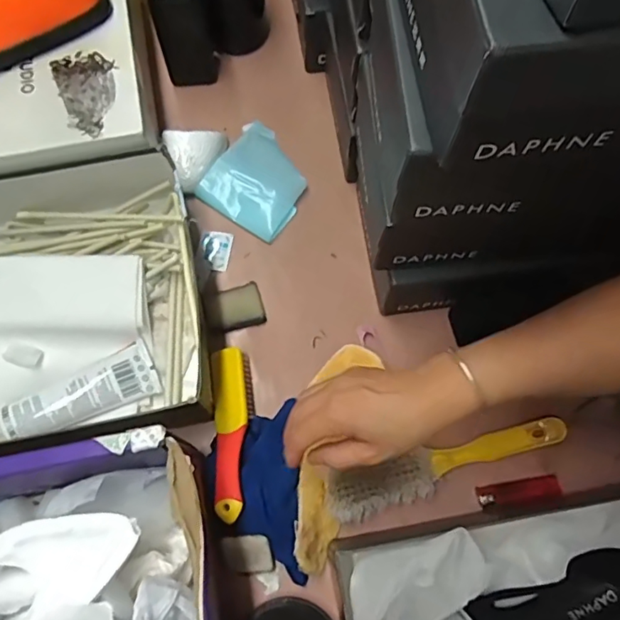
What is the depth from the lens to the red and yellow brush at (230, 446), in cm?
51.1
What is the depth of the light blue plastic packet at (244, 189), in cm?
62.7
